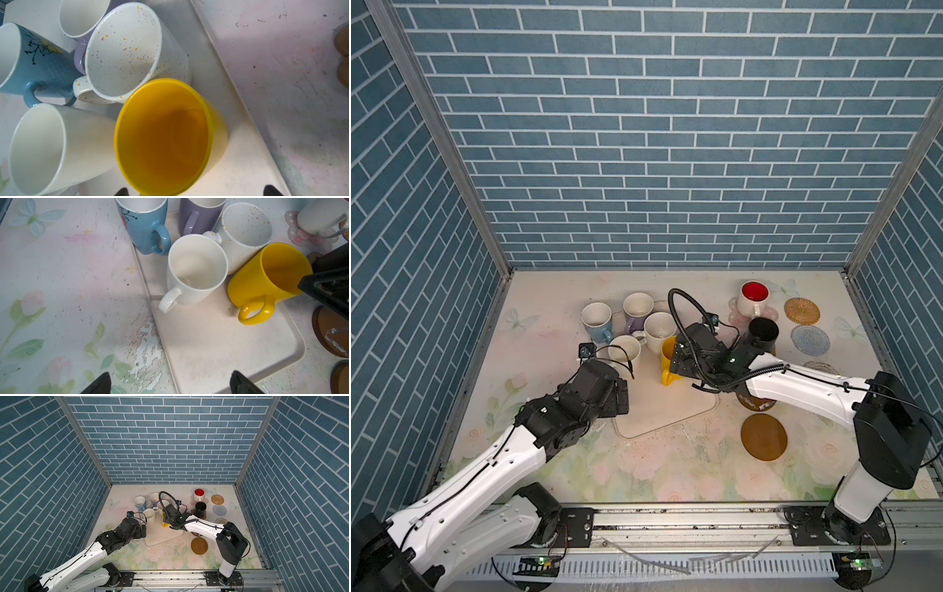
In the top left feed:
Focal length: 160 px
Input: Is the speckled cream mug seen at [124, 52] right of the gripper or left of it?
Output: Looks like left.
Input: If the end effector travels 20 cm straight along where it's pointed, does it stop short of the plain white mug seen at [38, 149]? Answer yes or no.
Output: No.
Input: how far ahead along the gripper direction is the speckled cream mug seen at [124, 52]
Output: Estimated 13.3 cm.
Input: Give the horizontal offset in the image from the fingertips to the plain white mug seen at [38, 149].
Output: It comes to 16.8 cm left.
